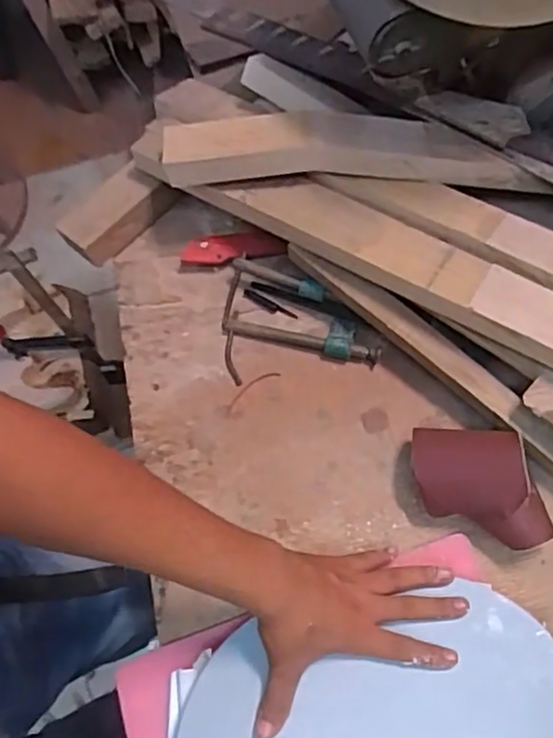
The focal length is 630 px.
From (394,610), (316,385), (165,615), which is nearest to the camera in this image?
(394,610)

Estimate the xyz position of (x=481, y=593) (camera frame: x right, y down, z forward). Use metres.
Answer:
(0.177, 0.195, 0.505)

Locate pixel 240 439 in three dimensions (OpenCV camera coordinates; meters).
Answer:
(-0.030, 0.074, 0.653)

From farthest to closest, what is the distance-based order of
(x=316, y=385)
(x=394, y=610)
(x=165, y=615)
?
(x=316, y=385)
(x=165, y=615)
(x=394, y=610)

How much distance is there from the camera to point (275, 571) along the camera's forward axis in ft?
1.49

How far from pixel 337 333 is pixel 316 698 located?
35.1cm

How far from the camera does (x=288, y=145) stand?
0.62 metres

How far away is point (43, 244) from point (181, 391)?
1.12 metres

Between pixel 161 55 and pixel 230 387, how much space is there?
133.8 centimetres

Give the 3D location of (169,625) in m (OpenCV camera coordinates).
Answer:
(-0.091, 0.235, 0.587)

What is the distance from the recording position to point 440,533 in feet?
1.90

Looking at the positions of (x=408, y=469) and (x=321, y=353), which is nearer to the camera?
(x=408, y=469)

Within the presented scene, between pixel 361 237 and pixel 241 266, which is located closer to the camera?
pixel 361 237

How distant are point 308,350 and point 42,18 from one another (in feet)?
4.34

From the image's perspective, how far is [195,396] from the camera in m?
0.68

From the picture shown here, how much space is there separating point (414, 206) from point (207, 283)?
0.810ft

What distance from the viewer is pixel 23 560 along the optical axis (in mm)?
637

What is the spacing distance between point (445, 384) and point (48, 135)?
60.66 inches

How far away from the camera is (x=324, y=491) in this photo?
616mm

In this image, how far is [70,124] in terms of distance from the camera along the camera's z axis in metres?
1.82

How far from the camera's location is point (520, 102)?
649mm

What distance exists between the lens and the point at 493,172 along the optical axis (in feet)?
2.05

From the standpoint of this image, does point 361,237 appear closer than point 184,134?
Yes
